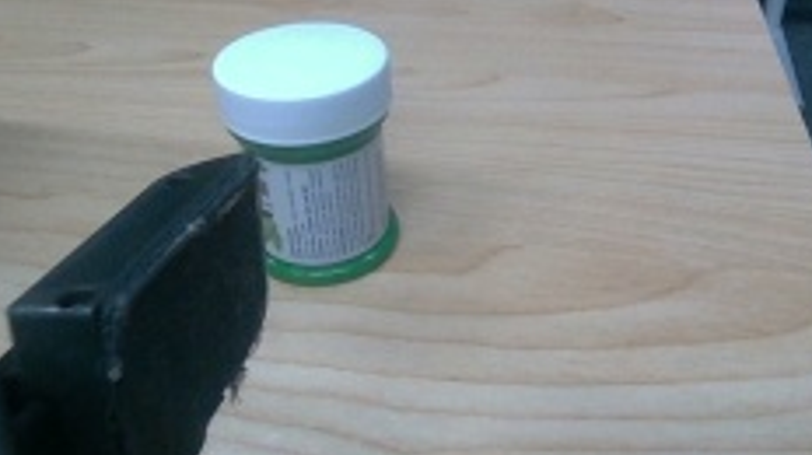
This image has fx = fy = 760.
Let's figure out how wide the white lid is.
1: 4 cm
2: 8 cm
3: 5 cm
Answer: 1
